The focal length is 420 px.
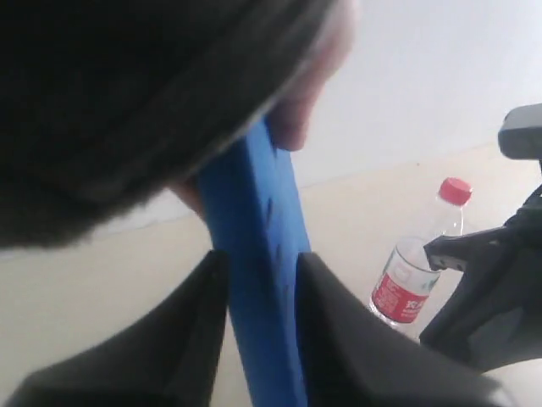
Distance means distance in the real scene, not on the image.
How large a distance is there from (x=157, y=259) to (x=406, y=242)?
34.3 centimetres

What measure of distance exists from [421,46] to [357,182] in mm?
290

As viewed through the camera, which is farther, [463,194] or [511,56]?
[511,56]

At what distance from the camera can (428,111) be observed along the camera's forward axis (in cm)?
88.5

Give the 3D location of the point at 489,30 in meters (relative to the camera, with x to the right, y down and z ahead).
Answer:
(0.435, -0.303, 0.831)

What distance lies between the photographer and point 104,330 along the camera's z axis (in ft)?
1.616

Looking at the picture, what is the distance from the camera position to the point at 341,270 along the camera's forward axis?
64.7cm

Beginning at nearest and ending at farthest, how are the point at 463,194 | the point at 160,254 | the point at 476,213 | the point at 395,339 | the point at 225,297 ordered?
the point at 395,339 < the point at 225,297 < the point at 463,194 < the point at 160,254 < the point at 476,213

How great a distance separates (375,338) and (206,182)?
6.0cm

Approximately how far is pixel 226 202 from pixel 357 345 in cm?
5.6

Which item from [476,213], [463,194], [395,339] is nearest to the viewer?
[395,339]

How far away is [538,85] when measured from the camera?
1.047 meters

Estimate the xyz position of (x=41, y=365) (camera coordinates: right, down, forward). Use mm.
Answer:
(-240, 190, 442)

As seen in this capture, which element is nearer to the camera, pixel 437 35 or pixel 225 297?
pixel 225 297

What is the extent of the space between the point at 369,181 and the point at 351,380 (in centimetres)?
86.2

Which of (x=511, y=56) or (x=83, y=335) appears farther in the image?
(x=511, y=56)

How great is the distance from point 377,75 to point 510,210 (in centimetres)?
43.2

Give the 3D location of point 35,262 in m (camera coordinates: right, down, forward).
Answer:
(-0.308, 0.103, 0.555)

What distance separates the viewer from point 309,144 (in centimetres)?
75.6

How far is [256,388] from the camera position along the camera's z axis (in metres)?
0.129

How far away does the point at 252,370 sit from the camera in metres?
0.127

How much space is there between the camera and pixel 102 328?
1.618 ft

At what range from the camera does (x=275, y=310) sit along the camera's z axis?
0.121 meters
